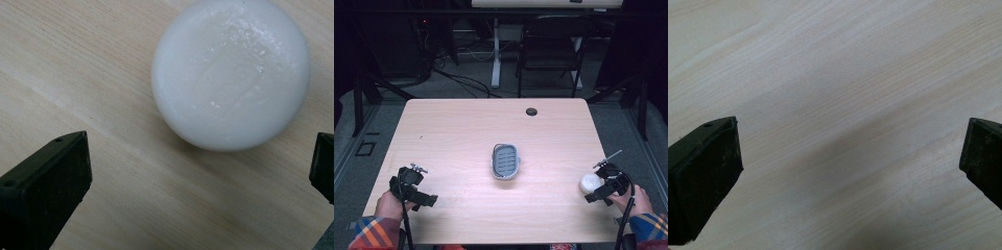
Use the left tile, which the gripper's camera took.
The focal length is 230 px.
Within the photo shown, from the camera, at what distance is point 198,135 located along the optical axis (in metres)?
0.090

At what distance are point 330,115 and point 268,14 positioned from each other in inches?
2.73

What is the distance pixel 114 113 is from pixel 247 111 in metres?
0.080

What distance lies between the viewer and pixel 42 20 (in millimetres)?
139

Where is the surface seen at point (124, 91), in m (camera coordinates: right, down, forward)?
(-0.025, -0.019, 0.134)

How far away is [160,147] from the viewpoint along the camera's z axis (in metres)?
0.133

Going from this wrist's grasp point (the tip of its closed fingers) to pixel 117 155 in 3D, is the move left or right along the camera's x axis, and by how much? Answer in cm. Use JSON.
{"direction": "left", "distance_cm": 4.5}

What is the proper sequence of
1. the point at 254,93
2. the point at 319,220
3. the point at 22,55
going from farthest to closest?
the point at 22,55 > the point at 319,220 > the point at 254,93

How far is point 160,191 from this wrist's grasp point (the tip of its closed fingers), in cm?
4.4

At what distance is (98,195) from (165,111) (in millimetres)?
80

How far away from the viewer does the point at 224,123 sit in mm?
87

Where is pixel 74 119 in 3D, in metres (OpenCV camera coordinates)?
(-0.056, -0.004, 0.141)

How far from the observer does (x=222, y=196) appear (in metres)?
0.129

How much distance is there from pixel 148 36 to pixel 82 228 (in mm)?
125

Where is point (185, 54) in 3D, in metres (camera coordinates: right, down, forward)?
(0.007, -0.028, 0.089)

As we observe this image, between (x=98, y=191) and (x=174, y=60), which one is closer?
(x=174, y=60)

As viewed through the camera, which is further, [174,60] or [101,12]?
[101,12]

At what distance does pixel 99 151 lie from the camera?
5.50 inches

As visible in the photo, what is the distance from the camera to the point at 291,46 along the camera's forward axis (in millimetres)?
83

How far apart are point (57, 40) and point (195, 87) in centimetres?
9.8

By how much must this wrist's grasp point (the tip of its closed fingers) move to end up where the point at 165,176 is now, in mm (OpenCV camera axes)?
(-16, 22, 23)

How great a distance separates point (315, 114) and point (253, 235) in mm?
77

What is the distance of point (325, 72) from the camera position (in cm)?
11.5

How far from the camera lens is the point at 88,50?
0.136 m

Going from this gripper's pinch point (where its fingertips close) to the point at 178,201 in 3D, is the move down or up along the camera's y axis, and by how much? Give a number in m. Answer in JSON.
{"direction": "down", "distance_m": 0.037}

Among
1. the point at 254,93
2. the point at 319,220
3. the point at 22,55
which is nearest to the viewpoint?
the point at 254,93
